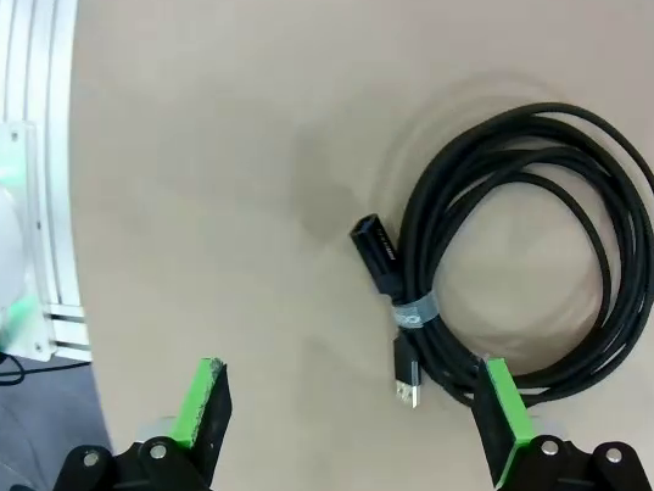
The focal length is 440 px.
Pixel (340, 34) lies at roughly 17.8cm from the camera.
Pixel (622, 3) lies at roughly 16.1cm from the camera.
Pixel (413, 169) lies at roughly 18.8cm from the camera.
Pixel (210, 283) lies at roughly 20.5cm from the camera.
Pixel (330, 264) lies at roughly 19.9cm from the camera.
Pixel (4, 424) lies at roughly 143.4cm from the camera.
